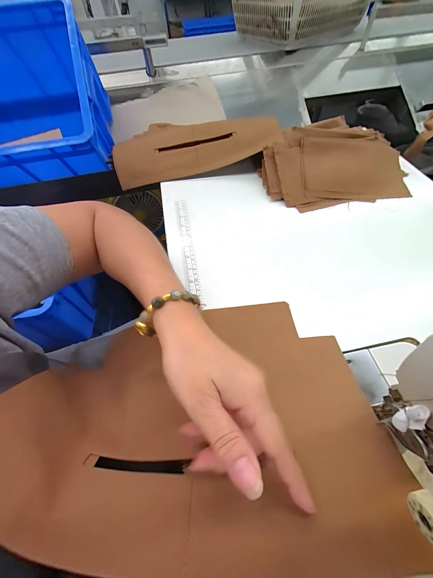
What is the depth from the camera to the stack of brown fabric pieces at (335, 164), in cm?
42.3
